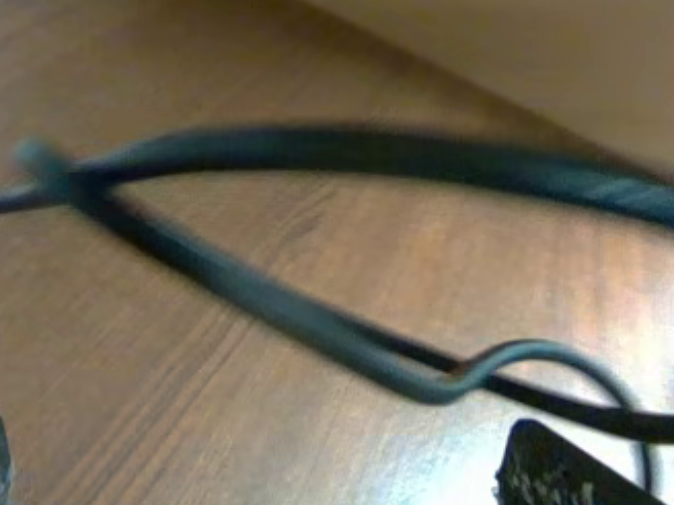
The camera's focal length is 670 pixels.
In the depth comparison of the surface at <303, 232> and the surface at <340, 23>, the closer one is the surface at <303, 232>.
The surface at <255, 218> is at a depth of 0.508 m.
The surface at <146, 44> lies at roughly 0.640 m from the camera.
Measured from the camera, the surface at <153, 405> is 0.361 m away.
